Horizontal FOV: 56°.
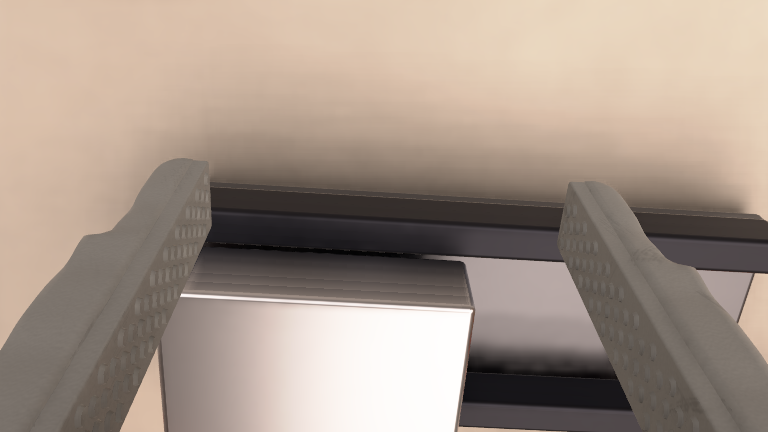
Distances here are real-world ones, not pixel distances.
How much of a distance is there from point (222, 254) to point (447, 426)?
86 millimetres

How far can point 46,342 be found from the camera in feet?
0.328

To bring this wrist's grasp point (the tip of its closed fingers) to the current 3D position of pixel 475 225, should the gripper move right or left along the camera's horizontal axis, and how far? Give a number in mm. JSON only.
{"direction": "right", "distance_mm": 27}

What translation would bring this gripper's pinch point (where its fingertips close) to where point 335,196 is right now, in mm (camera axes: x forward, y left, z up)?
(63, 16, 3)

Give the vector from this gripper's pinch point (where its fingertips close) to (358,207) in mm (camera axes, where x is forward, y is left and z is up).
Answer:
(57, 9, 0)

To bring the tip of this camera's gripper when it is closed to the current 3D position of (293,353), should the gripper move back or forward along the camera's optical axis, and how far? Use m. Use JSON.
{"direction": "forward", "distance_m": 0.040}

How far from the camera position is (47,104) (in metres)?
0.240

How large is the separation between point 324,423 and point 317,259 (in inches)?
1.95

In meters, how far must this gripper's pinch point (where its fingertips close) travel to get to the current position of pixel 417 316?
0.047

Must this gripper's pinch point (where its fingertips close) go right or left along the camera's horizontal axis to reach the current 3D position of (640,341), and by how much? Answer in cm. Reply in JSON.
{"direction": "right", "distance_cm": 4.1}

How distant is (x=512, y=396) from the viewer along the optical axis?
254 mm

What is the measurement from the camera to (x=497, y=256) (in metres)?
0.225

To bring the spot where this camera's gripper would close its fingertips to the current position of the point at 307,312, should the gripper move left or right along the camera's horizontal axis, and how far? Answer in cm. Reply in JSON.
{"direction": "left", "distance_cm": 2.2}

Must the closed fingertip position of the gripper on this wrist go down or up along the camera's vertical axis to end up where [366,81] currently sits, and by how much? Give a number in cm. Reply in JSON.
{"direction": "up", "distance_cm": 4.1}

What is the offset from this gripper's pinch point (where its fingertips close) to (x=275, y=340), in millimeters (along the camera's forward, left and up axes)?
(38, 32, -38)

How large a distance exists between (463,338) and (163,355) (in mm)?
86

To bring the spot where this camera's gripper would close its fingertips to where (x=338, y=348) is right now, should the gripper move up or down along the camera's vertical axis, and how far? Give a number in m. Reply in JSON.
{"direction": "down", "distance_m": 0.041}

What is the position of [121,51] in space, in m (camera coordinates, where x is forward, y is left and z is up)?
(0.232, 0.084, 0.053)

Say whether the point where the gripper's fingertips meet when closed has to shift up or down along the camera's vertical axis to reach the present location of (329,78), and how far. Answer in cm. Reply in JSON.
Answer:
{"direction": "up", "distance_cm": 4.2}

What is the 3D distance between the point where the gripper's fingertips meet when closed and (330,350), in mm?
60
